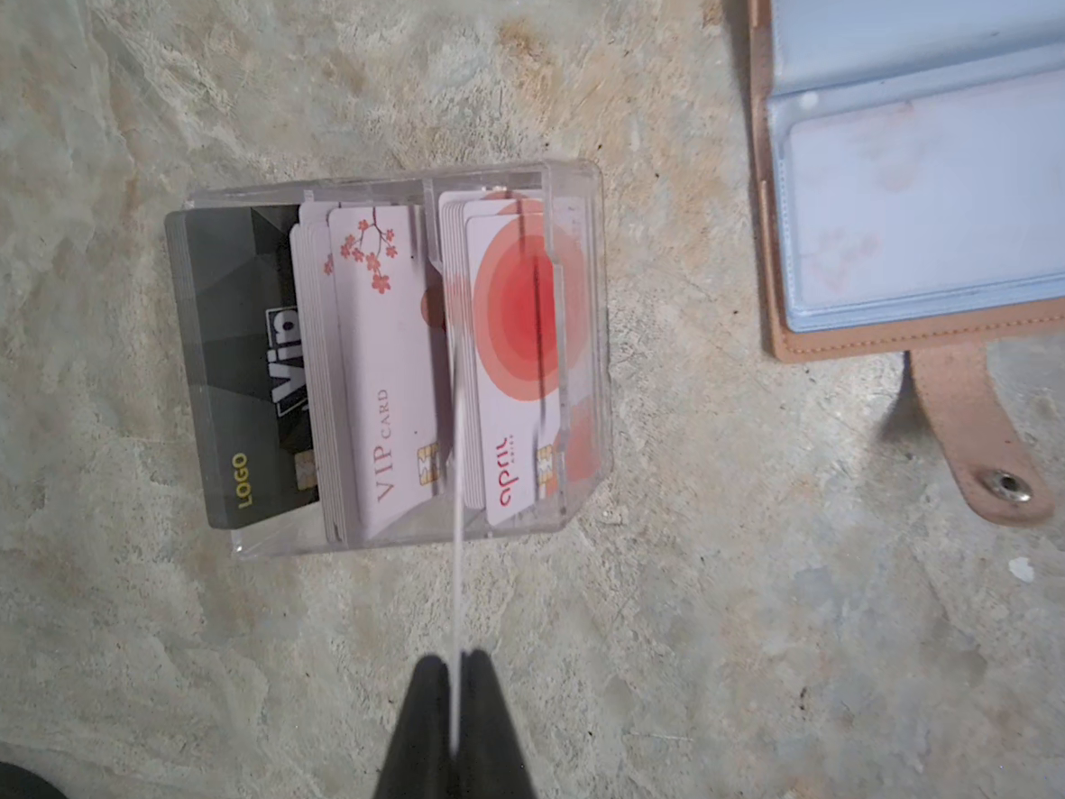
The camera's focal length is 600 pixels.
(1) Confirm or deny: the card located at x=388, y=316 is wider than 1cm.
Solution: yes
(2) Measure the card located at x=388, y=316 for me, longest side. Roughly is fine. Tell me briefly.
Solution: Somewhere around 8cm.
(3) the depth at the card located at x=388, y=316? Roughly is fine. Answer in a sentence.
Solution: That's 17cm.
